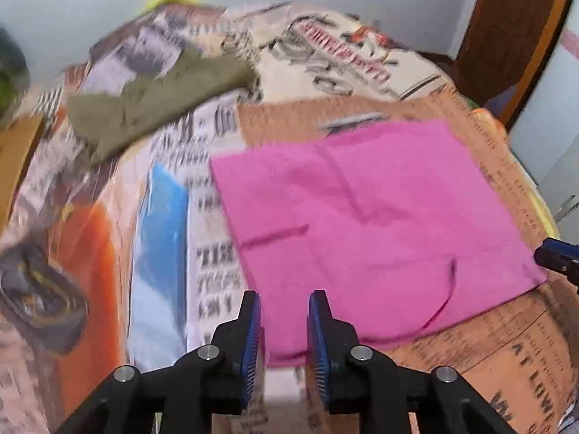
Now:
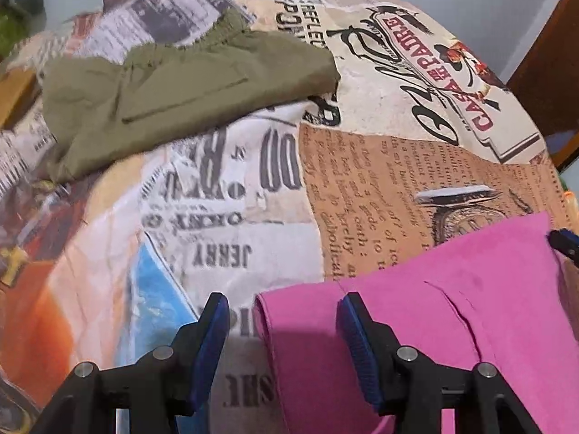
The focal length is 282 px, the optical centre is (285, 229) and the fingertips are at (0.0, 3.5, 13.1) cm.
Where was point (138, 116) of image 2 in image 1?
[141, 117]
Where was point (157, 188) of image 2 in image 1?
[159, 145]
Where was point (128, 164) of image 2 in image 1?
[139, 143]
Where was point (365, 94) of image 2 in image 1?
[279, 79]
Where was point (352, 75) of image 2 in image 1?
[271, 70]
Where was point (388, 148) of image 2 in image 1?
[297, 106]
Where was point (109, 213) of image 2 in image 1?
[133, 159]
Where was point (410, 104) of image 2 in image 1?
[312, 77]
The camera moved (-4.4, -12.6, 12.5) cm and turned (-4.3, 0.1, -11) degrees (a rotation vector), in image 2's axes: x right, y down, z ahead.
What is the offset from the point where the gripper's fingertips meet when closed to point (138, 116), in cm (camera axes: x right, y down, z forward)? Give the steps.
Same point in image 1: (141, 117)
Lens distortion: too large to triangulate
Depth ≈ 20.8 cm
Right of the camera ≈ -12.8 cm
Down from the camera ≈ -9.9 cm
Offset = (right, down, depth) - fingertips = (-12.8, -9.9, 20.8) - (0.0, 3.5, 13.1) = (-12.8, -13.4, 7.7) cm
Between the fingers? no
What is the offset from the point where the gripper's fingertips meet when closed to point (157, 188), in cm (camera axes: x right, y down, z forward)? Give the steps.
Same point in image 1: (159, 145)
Lens distortion: too large to triangulate
Depth ≈ 17.2 cm
Right of the camera ≈ -8.5 cm
Down from the camera ≈ -2.7 cm
Offset = (right, down, depth) - fingertips = (-8.5, -2.7, 17.2) - (0.0, 3.5, 13.1) = (-8.5, -6.2, 4.1) cm
Between the fingers? no
